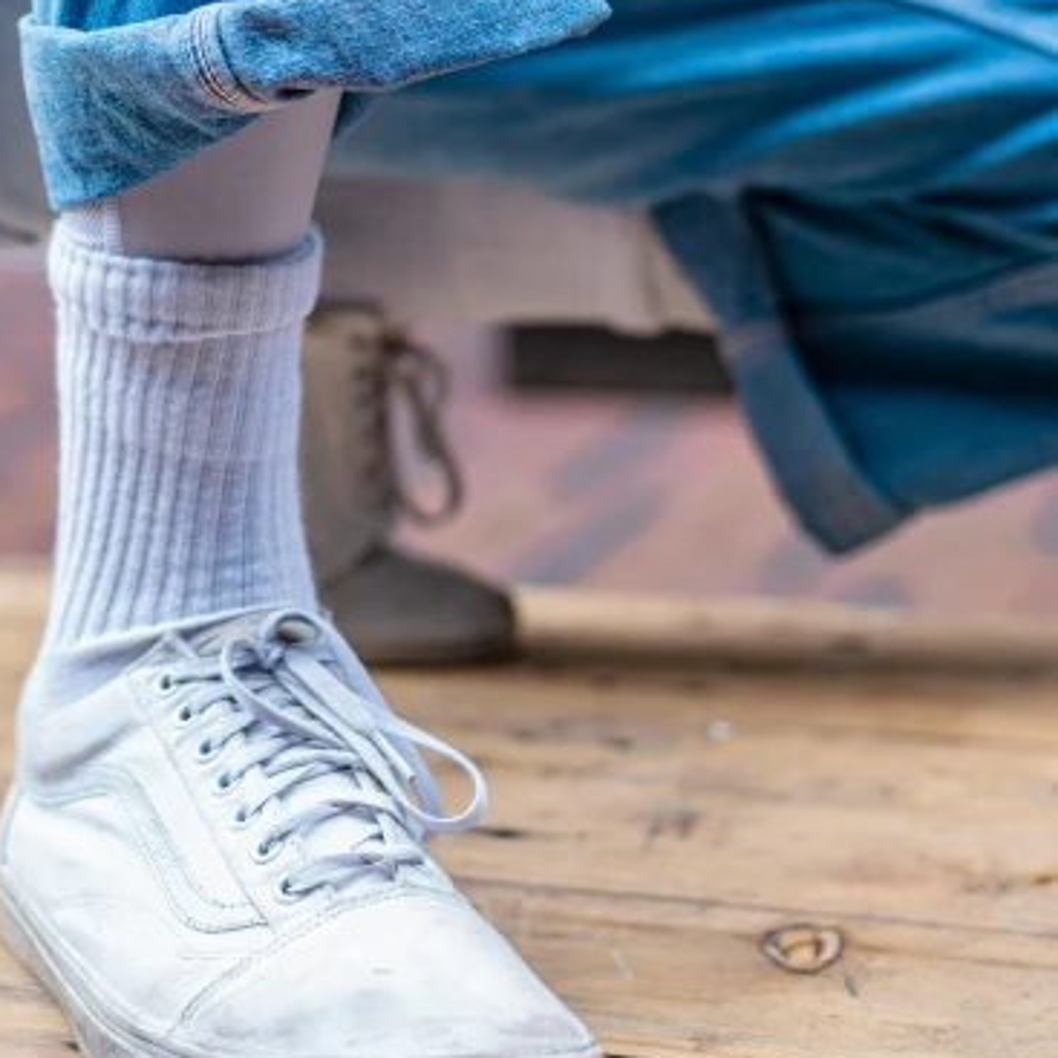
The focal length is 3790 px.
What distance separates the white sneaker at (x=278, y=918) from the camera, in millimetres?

1195 millimetres

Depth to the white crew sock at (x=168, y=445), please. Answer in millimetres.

1287 millimetres

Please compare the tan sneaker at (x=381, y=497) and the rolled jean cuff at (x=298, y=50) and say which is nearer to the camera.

the rolled jean cuff

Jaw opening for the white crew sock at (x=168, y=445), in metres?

0.079 metres

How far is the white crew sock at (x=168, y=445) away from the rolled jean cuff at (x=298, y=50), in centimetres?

19.4 centimetres

